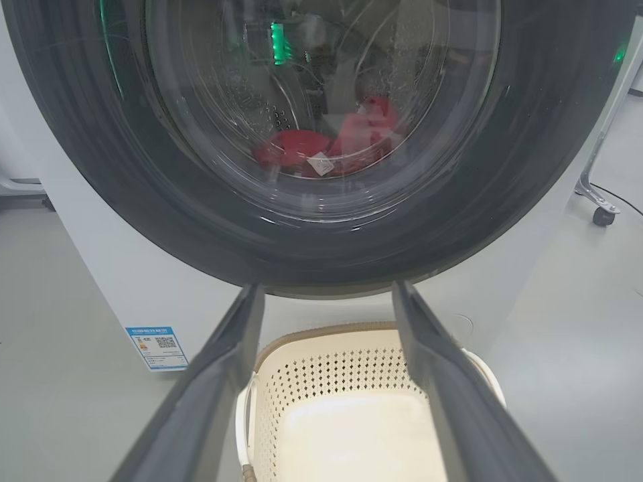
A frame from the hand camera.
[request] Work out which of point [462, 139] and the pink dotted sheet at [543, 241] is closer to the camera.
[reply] not in the image
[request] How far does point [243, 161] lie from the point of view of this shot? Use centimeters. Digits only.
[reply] 35.6
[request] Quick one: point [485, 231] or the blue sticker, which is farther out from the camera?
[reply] blue sticker
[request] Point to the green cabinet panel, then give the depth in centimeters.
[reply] not visible
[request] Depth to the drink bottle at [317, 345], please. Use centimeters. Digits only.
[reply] not in this picture
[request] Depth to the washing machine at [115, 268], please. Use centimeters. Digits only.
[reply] 36.4
